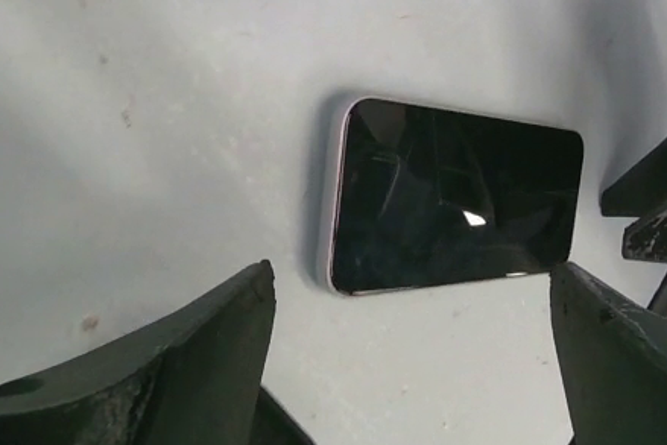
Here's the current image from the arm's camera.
The phone located at [445, 198], left or right of the fingertips, and how much? Right 0.6 inches
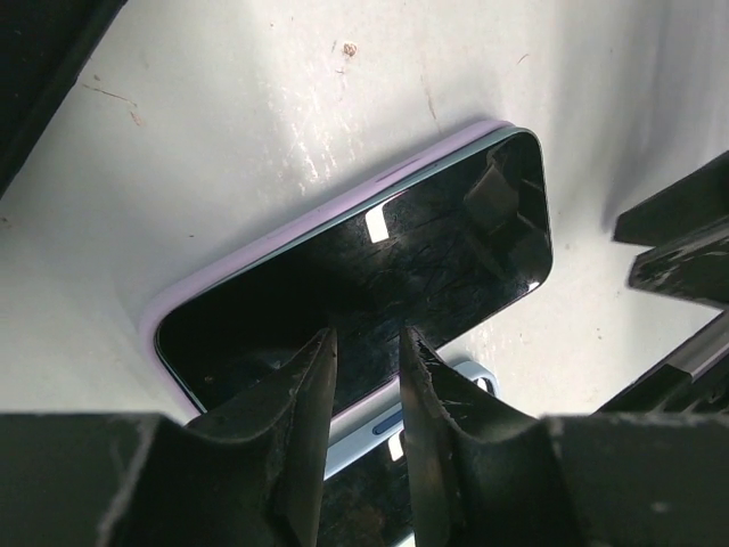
The lilac case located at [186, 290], left or right of the fingertips, and how much? Left 2.1 inches
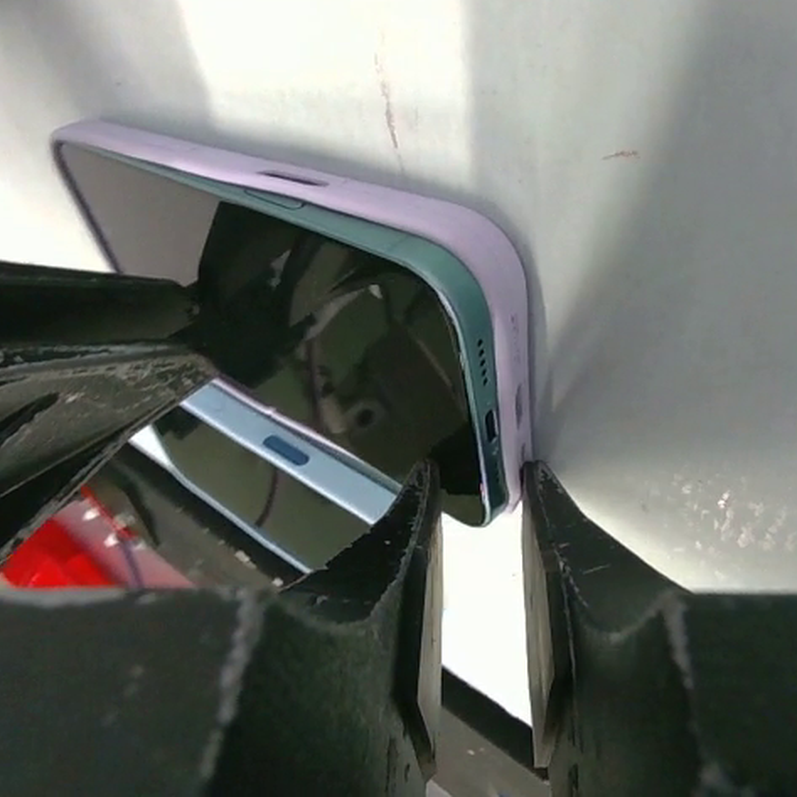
The lilac-edged phone, left or right of the fingertips, and how much? Left 3.7 inches
